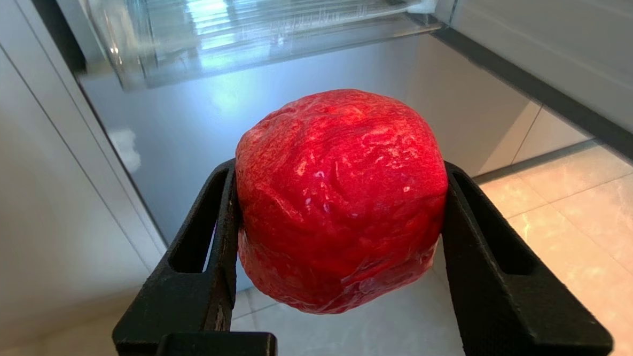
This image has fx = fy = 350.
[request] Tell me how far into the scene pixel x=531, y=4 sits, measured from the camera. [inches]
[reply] Approximately 15.7 inches
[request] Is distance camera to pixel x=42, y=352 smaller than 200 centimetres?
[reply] Yes
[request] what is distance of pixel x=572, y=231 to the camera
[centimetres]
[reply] Approximately 127.9 centimetres
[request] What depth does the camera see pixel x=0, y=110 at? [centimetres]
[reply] Approximately 59.4 centimetres
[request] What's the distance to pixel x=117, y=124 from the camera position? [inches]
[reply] Approximately 23.8 inches
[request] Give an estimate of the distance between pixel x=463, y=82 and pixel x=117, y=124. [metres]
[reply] Approximately 0.859 metres
